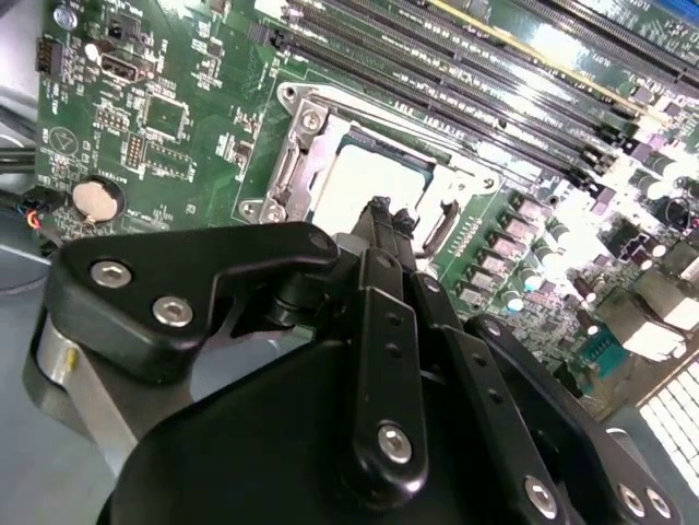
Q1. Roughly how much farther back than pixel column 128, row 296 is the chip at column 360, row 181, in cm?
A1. 11.6

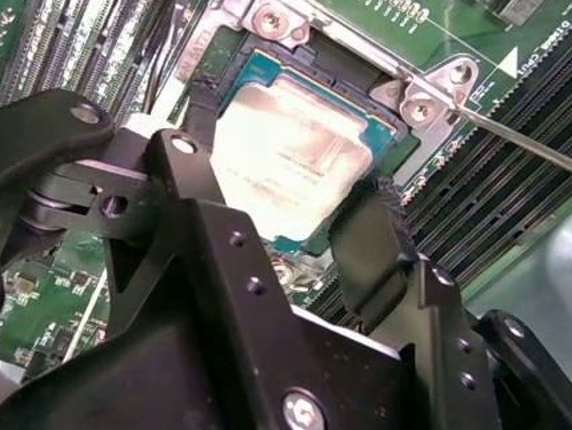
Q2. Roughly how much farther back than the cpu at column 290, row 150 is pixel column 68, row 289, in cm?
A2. 4.3

